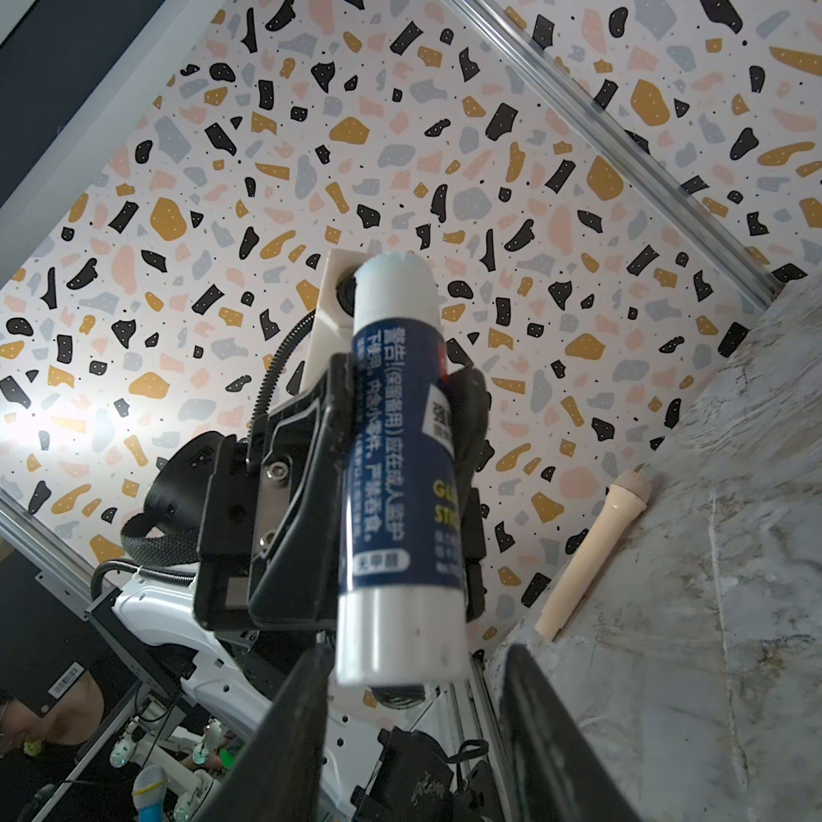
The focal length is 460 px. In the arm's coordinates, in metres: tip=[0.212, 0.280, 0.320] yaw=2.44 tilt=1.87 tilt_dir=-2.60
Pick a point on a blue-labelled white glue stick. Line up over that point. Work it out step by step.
Blue-labelled white glue stick: at (402, 498)
Going straight down, the gripper lands at: (409, 670)
Error right in the image ≈ 0.023 m
Error up in the image ≈ -0.001 m
Image right, in the arm's axes = (cos(yaw), sin(yaw)) = (cos(2.44), sin(2.44)) = (-0.764, 0.645)
Image up, in the arm's axes = (-sin(yaw), cos(yaw)) = (-0.645, -0.764)
Move = error right × image right + error up × image up = 0.023 × (-0.764, 0.645) + (-0.001) × (-0.645, -0.764) = (-0.017, 0.016) m
New position = tip + move = (0.212, 0.280) + (-0.017, 0.016) = (0.195, 0.296) m
Distance to move = √((-0.017)² + 0.016²) = 0.023 m
Lined up before moving (within 0.02 m)? 0.023 ≥ 0.02, so no
